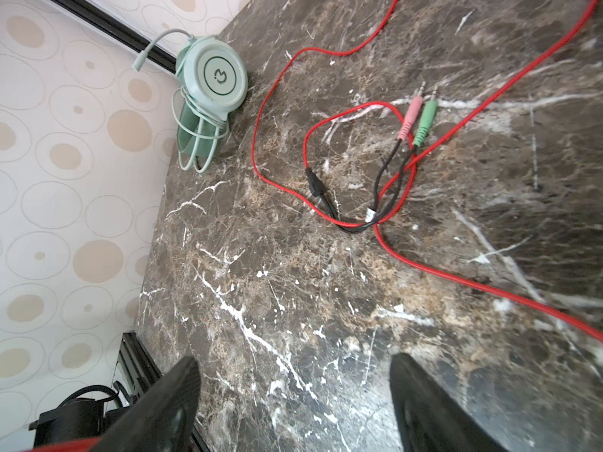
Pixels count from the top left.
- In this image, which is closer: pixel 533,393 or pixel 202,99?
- Pixel 533,393, by the look of it.
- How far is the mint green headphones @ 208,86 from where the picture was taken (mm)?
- About 389 millimeters.
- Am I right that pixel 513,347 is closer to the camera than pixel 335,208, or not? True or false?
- true
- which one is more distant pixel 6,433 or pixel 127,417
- Pixel 6,433.
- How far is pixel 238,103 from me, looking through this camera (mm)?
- Looks like 420 millimeters.
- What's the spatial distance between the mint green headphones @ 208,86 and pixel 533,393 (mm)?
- ~466 millimeters
